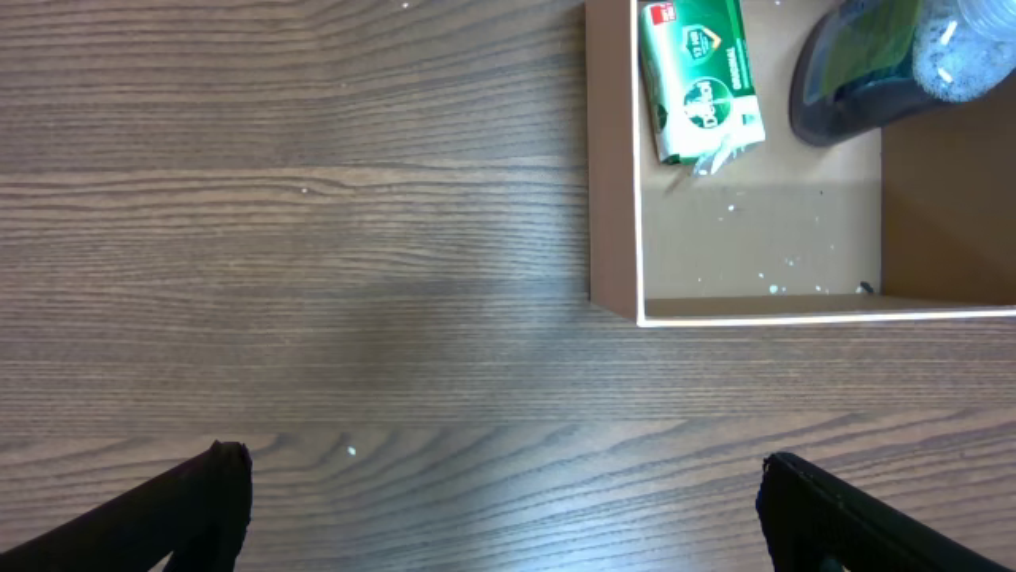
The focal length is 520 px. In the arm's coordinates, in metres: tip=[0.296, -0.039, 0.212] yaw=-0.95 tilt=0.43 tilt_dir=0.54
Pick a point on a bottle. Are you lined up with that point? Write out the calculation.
Bottle: at (900, 56)
Spot straight below the gripper: (494, 333)
Offset right in the picture: about 0.180 m
Offset up in the picture: about 0.135 m
Picture right, in the arm's axes = (cos(yaw), sin(yaw)) = (cos(-0.95), sin(-0.95)) = (0.582, -0.813)
Picture up, in the arm's axes = (-sin(yaw), cos(yaw)) = (0.813, 0.582)
Move = offset right * picture right + offset up * picture up = 0.180 * (0.582, -0.813) + 0.135 * (0.813, 0.582) = (0.215, -0.068) m
Target = tip + move = (0.296, -0.039) + (0.215, -0.068) = (0.511, -0.107) m
Distance to move = sqrt(0.215^2 + (-0.068)^2) = 0.225 m
Lined up (within 0.02 m)? 0.225 >= 0.02, so no
